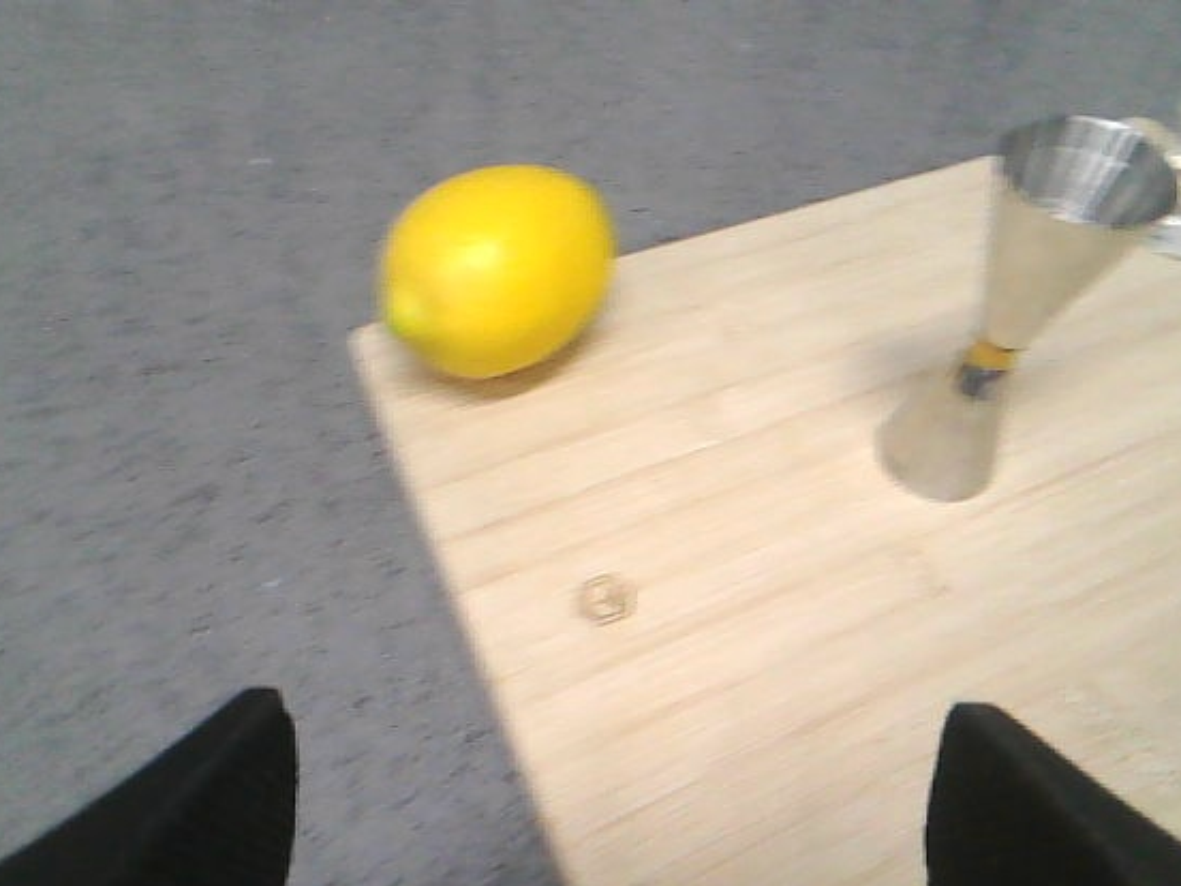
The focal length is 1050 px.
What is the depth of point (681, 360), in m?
0.377
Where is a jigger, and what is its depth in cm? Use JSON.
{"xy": [1083, 182], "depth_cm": 28.5}
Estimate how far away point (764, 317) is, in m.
0.394
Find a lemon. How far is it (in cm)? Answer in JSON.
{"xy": [499, 257], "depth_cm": 31.9}
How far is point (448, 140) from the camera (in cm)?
47.7
